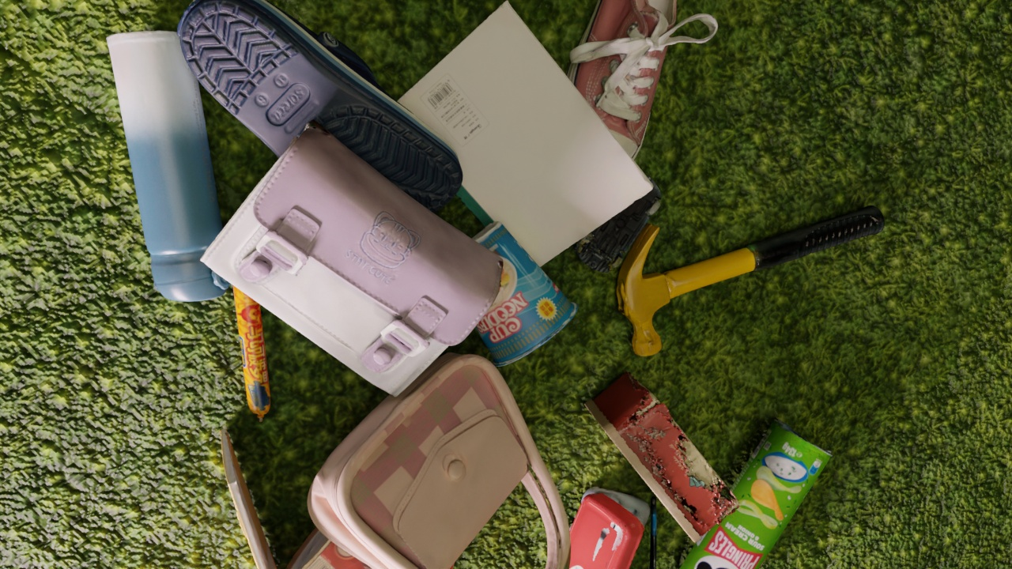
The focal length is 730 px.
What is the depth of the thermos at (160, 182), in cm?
60.8
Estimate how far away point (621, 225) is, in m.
0.702
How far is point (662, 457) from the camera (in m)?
0.704
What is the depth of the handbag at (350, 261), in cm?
59.1
